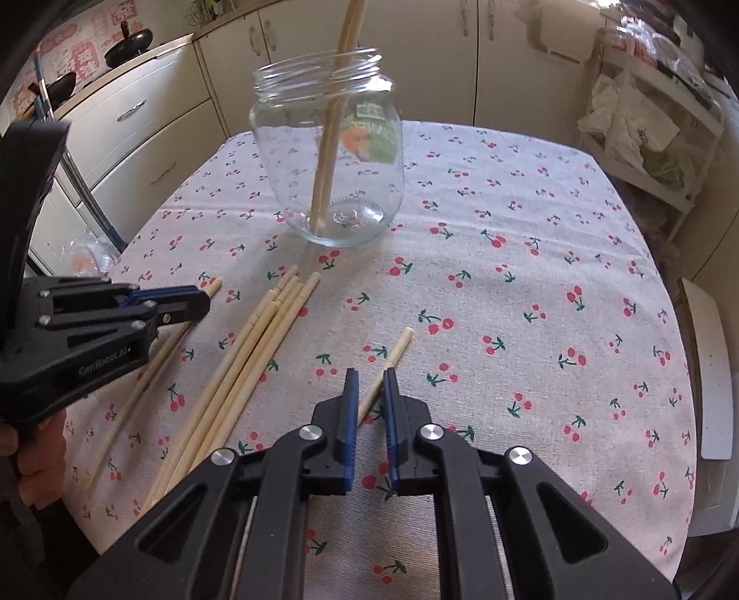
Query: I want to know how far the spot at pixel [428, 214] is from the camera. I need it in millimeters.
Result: 195 mm.
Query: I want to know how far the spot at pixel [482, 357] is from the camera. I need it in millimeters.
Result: 133 mm.
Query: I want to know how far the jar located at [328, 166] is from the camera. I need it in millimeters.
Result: 132 mm.
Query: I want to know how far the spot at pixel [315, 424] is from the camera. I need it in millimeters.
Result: 86 mm.
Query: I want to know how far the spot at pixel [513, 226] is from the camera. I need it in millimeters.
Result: 182 mm.
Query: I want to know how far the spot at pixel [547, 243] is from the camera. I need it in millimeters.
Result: 170 mm.
